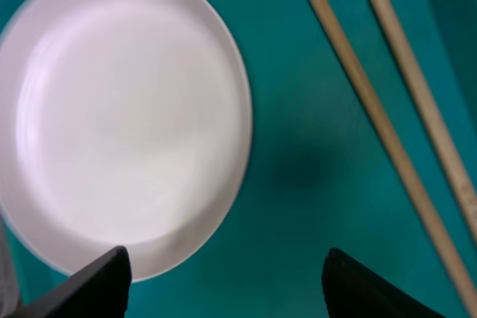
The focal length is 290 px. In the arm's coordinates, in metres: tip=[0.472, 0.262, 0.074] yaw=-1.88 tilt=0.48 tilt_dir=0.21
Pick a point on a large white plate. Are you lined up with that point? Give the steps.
Large white plate: pixel (117, 107)
Going straight down, the gripper lands at: (257, 216)
Error right in the picture ≈ -0.090 m
Error up in the picture ≈ 0.066 m
Picture right, in the arm's axes = (cos(yaw), sin(yaw)) = (cos(-1.88), sin(-1.88)) = (-0.304, -0.953)
Picture up, in the arm's axes = (-sin(yaw), cos(yaw)) = (0.953, -0.304)
Move = error right · picture right + error up · picture up = -0.090 · (-0.304, -0.953) + 0.066 · (0.953, -0.304) = (0.090, 0.066) m
New position = tip + move = (0.472, 0.262) + (0.090, 0.066) = (0.562, 0.328) m
Length of the move = √(0.090² + 0.066²) = 0.112 m
Lined up (within 0.02 m)? 0.112 ≥ 0.02, so no
